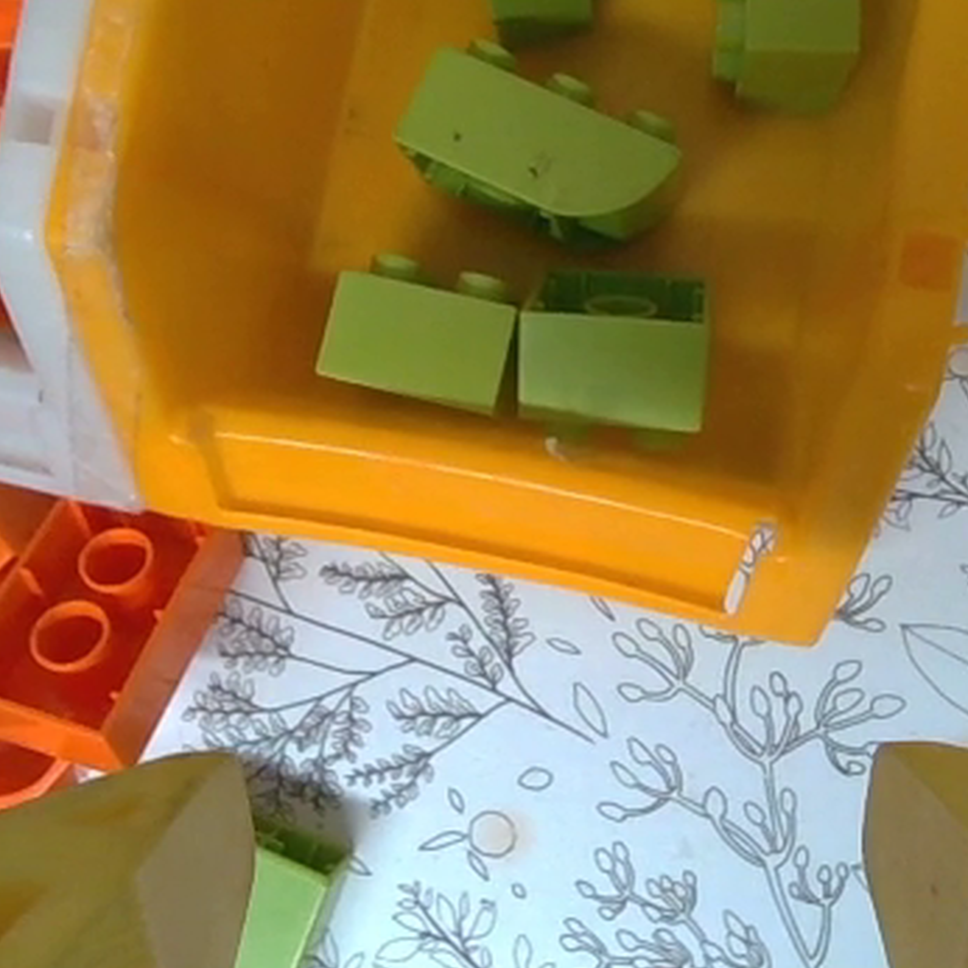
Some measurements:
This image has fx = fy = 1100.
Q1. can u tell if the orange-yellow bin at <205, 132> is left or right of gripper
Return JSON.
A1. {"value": "left"}

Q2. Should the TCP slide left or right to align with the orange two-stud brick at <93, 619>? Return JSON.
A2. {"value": "left"}

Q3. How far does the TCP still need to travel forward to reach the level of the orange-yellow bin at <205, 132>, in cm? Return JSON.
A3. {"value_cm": 10.1}

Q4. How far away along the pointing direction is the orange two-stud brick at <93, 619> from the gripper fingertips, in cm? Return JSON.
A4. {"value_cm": 9.0}

